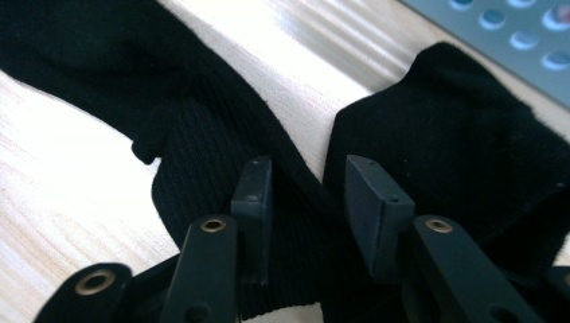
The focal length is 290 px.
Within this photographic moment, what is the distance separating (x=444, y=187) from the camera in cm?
9.5

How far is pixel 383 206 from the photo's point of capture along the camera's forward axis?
0.073 m

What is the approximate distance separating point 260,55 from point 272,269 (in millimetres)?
98

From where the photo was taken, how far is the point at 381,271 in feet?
0.254

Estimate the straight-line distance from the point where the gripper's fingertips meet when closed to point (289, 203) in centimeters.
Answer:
1.3

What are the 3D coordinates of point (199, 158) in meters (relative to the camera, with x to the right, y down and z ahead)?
(-0.034, -0.001, 0.117)

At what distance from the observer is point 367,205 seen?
0.270ft

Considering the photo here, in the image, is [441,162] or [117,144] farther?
[117,144]

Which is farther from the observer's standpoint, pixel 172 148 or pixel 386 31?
pixel 386 31

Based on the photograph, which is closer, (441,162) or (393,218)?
(393,218)

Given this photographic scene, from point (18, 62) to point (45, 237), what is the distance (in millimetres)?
82

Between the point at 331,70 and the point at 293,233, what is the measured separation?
0.079 m

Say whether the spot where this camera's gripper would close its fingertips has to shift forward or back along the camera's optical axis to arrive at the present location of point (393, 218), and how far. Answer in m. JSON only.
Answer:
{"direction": "back", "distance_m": 0.040}

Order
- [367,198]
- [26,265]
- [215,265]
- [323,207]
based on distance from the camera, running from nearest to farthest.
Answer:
[215,265], [367,198], [323,207], [26,265]

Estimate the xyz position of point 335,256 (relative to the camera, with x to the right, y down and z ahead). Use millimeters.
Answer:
(19, 36, 109)

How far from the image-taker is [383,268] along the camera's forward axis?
0.077 metres

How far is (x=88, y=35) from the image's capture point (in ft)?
0.441

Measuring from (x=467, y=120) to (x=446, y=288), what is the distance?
0.219 feet

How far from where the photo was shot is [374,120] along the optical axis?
4.51 inches

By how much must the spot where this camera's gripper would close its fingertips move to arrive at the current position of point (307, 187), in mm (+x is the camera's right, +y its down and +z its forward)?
(0, 4, 0)

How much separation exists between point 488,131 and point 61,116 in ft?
0.595

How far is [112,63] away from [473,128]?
0.150 m

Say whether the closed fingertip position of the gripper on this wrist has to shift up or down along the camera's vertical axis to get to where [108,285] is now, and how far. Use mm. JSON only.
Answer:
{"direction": "down", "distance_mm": 16}

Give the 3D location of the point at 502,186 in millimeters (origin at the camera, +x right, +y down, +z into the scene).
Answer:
(62, 7, 82)

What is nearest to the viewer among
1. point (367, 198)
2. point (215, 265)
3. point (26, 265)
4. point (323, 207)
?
point (215, 265)

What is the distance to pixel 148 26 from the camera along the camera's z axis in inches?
5.26

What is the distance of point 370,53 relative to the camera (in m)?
0.142
